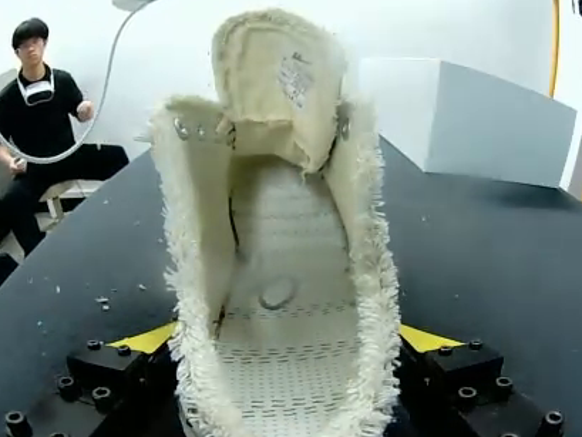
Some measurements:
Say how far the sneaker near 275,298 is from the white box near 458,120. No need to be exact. Approx. 31 centimeters.
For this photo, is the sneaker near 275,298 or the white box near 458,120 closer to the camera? The sneaker.
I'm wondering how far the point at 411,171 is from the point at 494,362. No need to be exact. Approx. 31 centimeters.
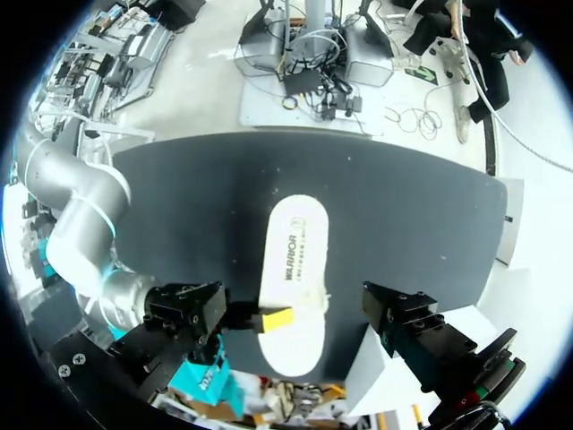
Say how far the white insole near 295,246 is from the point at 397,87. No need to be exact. Approx. 130 centimeters.
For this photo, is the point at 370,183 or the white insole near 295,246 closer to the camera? The white insole near 295,246.
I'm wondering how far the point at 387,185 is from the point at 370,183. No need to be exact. Approx. 3 centimeters.
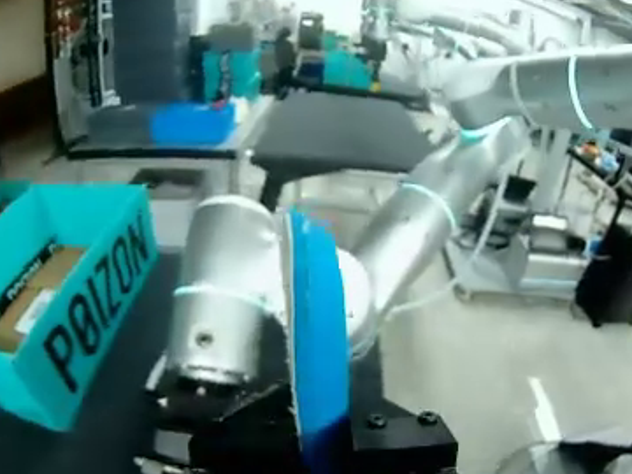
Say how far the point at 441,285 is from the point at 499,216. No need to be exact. Approx. 63 centimeters.
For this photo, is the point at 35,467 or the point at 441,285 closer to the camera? The point at 35,467.
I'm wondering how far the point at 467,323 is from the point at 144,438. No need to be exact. Approx. 159 centimeters.
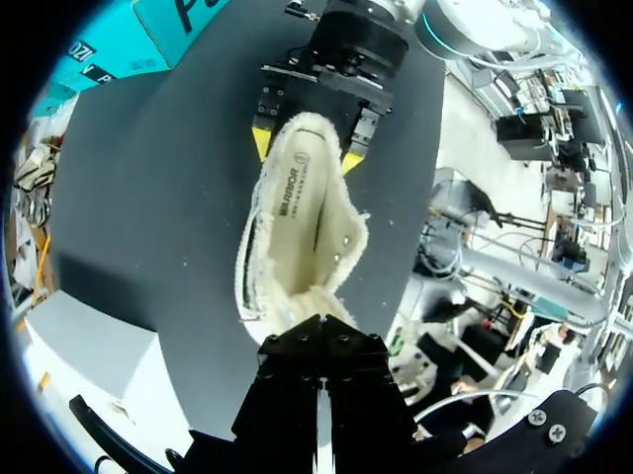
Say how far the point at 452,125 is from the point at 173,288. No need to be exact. Approx. 175 centimeters.
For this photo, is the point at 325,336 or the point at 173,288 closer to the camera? The point at 325,336.
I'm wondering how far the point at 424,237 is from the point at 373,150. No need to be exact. Approx. 92 centimeters.
